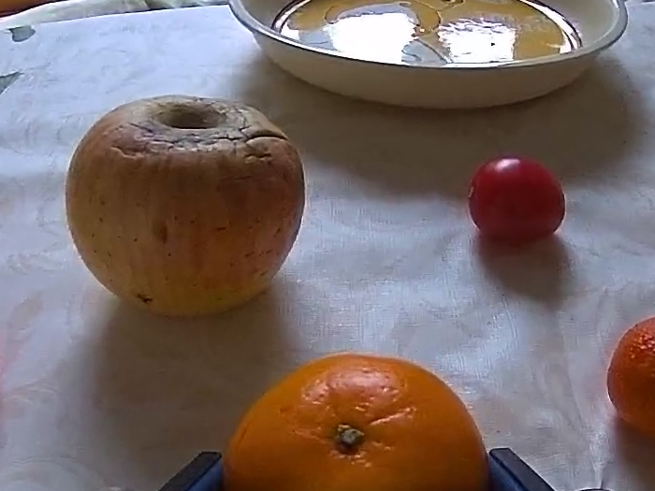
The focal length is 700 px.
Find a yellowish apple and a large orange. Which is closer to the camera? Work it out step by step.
Yellowish apple: at (183, 203), depth ≈ 17.1 cm
Large orange: at (355, 479), depth ≈ 12.5 cm
Compare the depths: 12.5 < 17.1
Closer: large orange
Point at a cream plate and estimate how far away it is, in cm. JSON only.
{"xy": [431, 81], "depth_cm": 25.8}
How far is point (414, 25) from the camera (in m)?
0.34
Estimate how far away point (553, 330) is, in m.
0.21
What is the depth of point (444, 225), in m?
0.24
